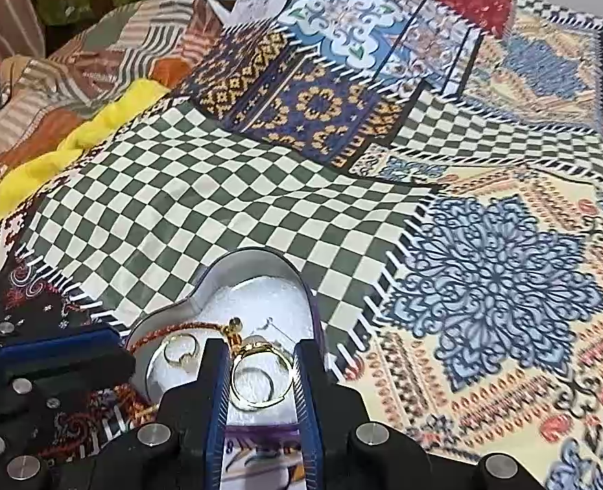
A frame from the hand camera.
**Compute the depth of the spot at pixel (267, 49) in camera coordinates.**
38.0 cm

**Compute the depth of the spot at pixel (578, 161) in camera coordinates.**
28.6 cm

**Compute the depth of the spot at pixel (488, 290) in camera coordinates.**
22.5 cm

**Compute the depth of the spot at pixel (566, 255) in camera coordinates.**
22.8 cm

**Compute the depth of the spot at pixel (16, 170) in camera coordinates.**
38.8 cm

